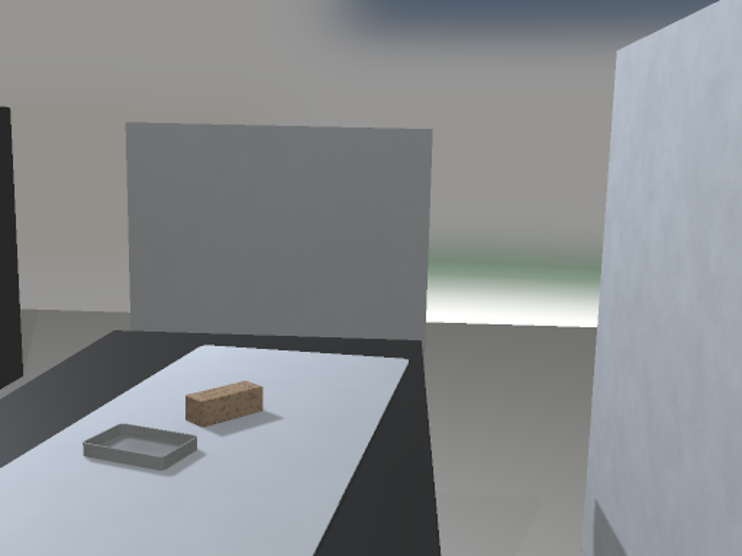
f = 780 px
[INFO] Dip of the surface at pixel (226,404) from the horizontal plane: 89°
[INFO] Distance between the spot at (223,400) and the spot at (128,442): 0.111 m
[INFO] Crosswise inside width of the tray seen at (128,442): 0.058 m
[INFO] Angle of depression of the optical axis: 9°
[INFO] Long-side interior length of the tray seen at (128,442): 0.090 m
